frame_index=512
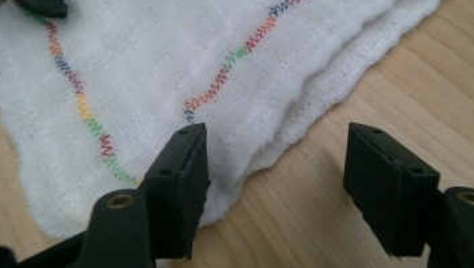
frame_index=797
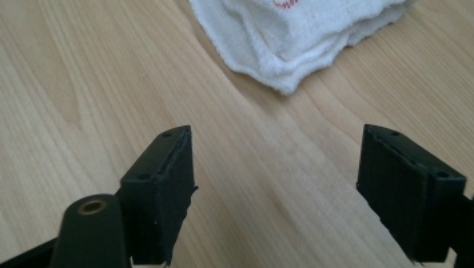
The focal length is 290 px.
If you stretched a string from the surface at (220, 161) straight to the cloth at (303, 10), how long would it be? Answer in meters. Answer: about 0.095 meters
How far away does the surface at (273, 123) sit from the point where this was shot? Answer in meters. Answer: about 0.150 meters
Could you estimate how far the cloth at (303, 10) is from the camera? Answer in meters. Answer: about 0.157 meters
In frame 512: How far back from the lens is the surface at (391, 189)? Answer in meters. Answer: about 0.066 meters
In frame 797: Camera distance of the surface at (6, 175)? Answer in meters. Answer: about 0.128 meters
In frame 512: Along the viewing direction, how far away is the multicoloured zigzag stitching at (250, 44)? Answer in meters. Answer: about 0.121 meters
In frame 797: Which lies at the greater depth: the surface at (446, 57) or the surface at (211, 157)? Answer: the surface at (446, 57)
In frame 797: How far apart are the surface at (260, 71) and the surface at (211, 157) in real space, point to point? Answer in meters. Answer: about 0.050 meters
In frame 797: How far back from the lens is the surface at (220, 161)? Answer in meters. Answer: about 0.140 meters
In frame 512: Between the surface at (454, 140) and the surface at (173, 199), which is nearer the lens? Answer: the surface at (173, 199)
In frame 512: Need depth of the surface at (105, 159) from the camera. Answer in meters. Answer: about 0.099 meters
